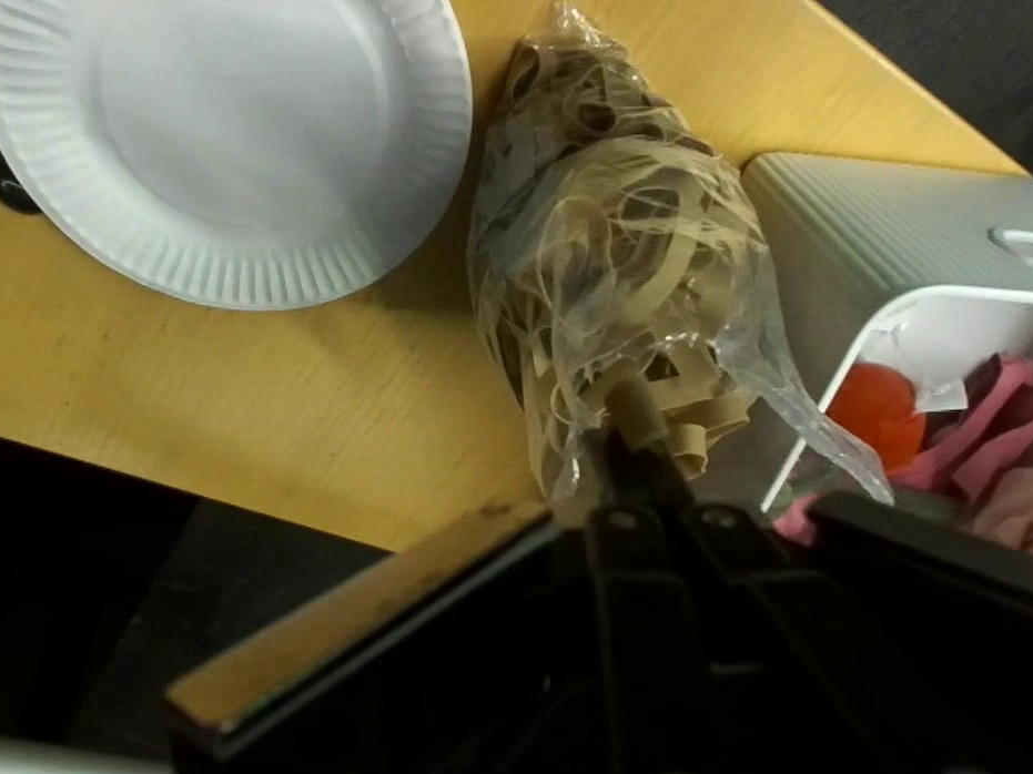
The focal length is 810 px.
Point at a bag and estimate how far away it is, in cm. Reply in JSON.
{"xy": [633, 244], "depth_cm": 30.1}
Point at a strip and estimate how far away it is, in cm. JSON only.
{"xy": [688, 420], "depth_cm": 35.8}
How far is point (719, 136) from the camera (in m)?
0.448
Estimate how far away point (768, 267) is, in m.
0.313
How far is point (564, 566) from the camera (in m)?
0.123
